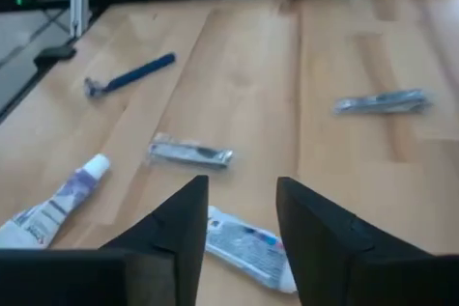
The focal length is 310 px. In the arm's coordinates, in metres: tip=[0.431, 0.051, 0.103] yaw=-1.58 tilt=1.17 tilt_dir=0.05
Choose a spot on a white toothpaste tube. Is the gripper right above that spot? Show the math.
White toothpaste tube: at (243, 244)
Where the gripper would land: (264, 298)
Offset right in the picture ≈ -0.010 m
Offset up in the picture ≈ 0.029 m
Picture right, in the arm's axes = (cos(yaw), sin(yaw)) = (cos(-1.58), sin(-1.58)) = (-0.009, -1.000)
Picture up, in the arm's axes = (-sin(yaw), cos(yaw)) = (1.000, -0.009)
Move = offset right × picture right + offset up × picture up = -0.010 × (-0.009, -1.000) + 0.029 × (1.000, -0.009) = (0.029, 0.010) m
Goal = tip + move = (0.431, 0.051) + (0.029, 0.010) = (0.460, 0.061) m
Distance to move = √(0.029² + 0.010²) = 0.031 m
Lined up (within 0.02 m)? 0.031 ≥ 0.02, so no
